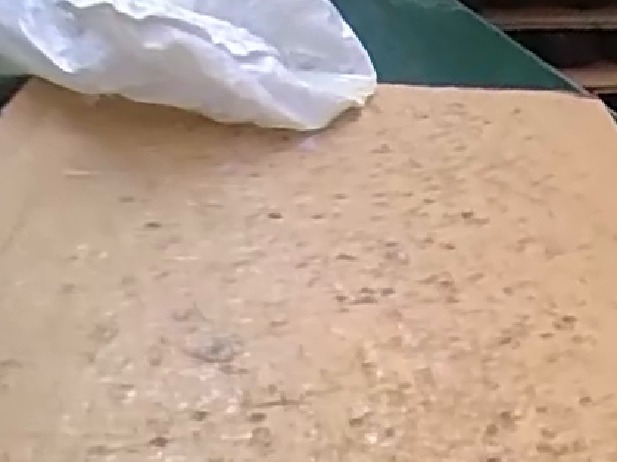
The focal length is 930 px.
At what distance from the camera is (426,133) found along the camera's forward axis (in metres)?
0.55

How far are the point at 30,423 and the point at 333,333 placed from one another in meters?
0.12

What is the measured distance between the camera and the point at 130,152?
1.691 feet

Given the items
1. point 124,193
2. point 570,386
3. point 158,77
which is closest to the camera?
point 570,386

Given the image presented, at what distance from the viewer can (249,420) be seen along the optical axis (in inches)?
12.54

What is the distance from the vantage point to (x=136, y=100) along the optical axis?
0.54 meters

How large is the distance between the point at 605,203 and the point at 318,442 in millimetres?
236

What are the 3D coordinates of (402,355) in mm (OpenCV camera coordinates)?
(36, 48, 353)

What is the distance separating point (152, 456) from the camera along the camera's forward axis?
301 millimetres

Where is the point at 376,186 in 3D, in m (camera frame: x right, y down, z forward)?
(0.035, -0.023, 0.481)

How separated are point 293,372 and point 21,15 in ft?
0.98

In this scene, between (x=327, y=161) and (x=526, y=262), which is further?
(x=327, y=161)

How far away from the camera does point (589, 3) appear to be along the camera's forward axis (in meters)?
1.54

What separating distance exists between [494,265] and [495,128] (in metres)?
0.16

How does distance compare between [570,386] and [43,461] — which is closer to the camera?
[43,461]

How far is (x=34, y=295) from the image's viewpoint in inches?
15.14

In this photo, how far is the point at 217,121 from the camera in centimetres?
54.6

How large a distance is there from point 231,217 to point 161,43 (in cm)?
10.5

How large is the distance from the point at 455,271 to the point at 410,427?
10.8 centimetres

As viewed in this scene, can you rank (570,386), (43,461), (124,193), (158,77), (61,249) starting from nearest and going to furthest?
(43,461)
(570,386)
(61,249)
(124,193)
(158,77)

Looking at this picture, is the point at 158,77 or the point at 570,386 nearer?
the point at 570,386

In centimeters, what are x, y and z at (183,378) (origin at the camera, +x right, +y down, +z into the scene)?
(-4.5, 5.3, 33.6)

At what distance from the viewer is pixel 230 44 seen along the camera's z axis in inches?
20.38
